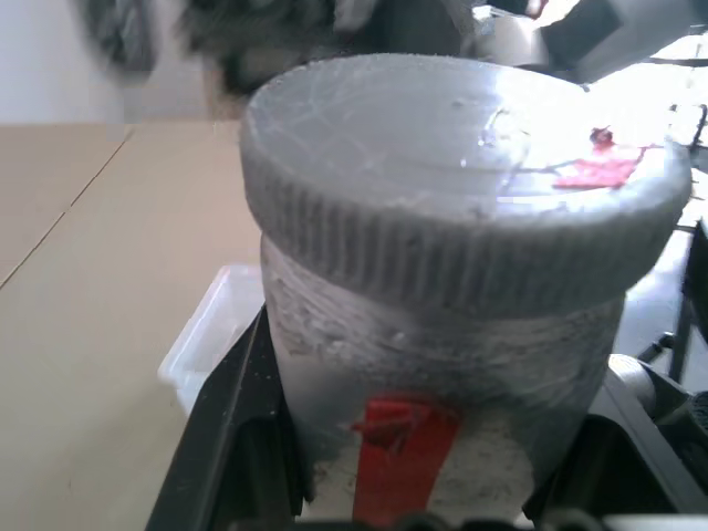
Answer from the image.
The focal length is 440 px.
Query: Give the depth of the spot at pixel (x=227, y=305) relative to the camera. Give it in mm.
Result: 292 mm.
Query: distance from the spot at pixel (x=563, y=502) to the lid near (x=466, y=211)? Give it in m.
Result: 0.050 m.
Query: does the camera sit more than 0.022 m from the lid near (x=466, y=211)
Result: Yes.
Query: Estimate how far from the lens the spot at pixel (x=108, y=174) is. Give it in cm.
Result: 47.3 cm.
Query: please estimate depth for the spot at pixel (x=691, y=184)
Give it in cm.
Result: 5.1 cm.
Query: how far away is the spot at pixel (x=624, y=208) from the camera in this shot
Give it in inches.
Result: 1.9 in.
